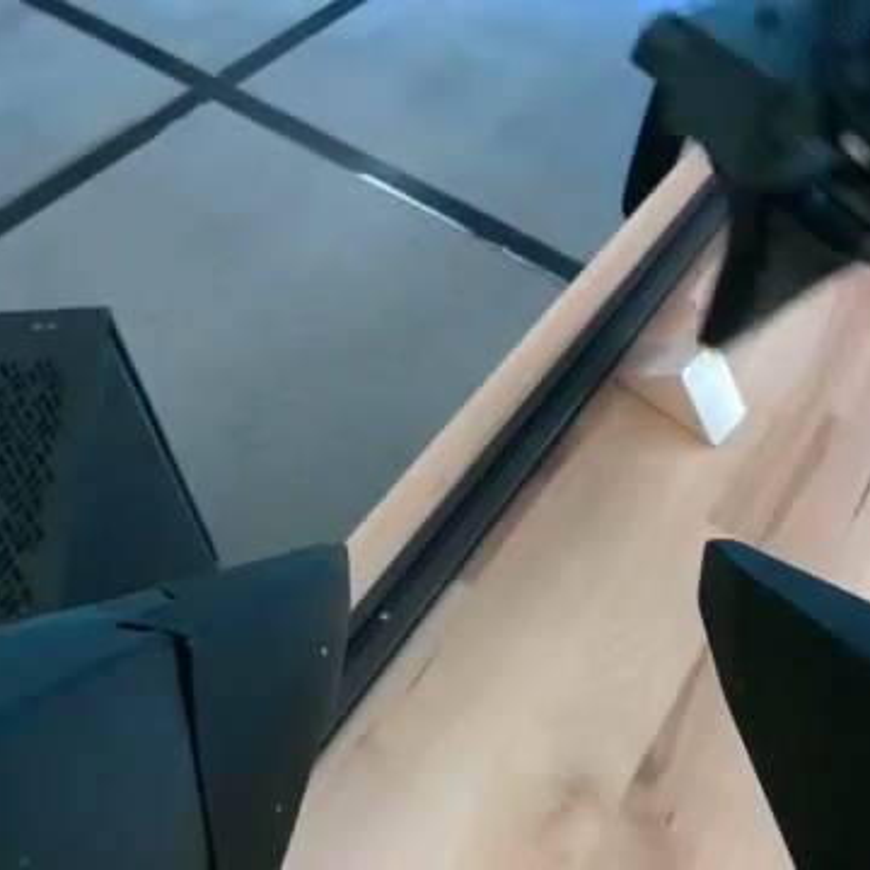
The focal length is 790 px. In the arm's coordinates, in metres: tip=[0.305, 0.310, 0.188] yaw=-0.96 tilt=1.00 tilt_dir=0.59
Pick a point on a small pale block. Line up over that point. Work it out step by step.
Small pale block: pixel (677, 375)
Going straight down, the gripper lands at: (461, 843)
Error right in the picture ~ 0.102 m
Error up in the picture ~ 0.197 m
Picture right, in the arm's axes = (cos(yaw), sin(yaw)) = (cos(-0.96), sin(-0.96)) = (0.574, -0.819)
Picture up, in the arm's axes = (-sin(yaw), cos(yaw)) = (0.819, 0.574)
Move = error right * picture right + error up * picture up = 0.102 * (0.574, -0.819) + 0.197 * (0.819, 0.574) = (0.220, 0.030) m
Target = tip + move = (0.305, 0.310) + (0.220, 0.030) = (0.525, 0.340) m
Length of the move = sqrt(0.220**2 + 0.030**2) = 0.222 m
Already lined up (within 0.02 m)? 0.222 >= 0.02, so no
